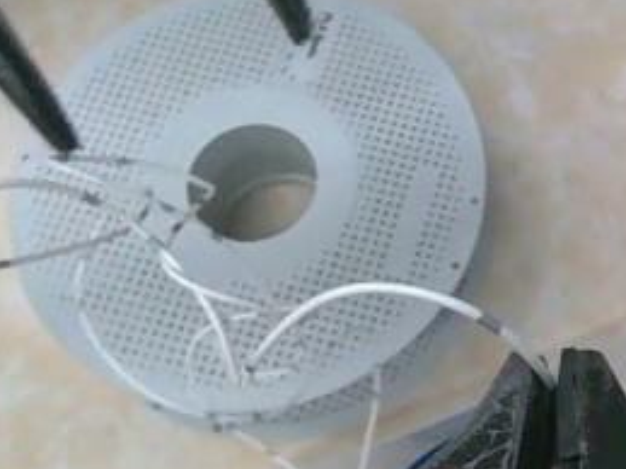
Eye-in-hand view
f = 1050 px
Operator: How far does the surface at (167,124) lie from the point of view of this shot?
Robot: 19.1 inches or so.
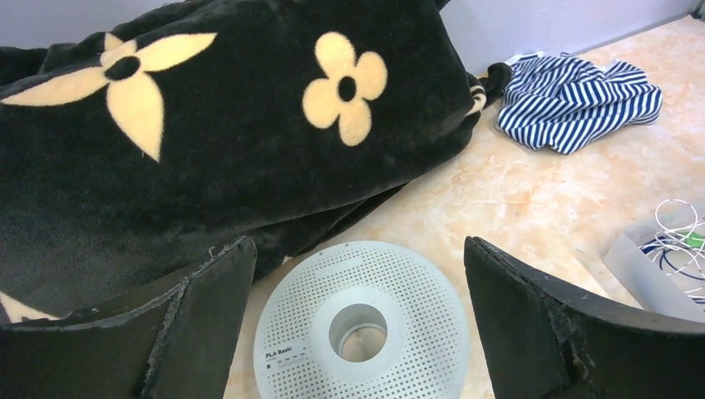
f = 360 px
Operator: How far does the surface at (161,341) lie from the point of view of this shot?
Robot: 3.1 inches or so.
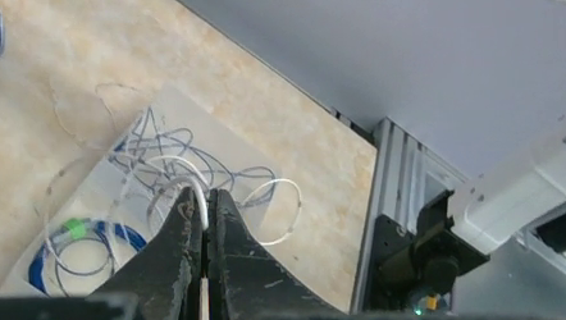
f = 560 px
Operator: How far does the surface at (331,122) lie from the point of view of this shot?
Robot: 34.1 inches or so.
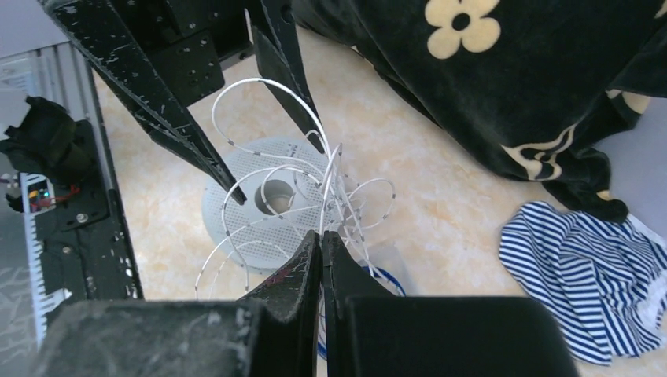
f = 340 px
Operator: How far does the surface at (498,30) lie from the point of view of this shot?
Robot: 17.0 inches or so.
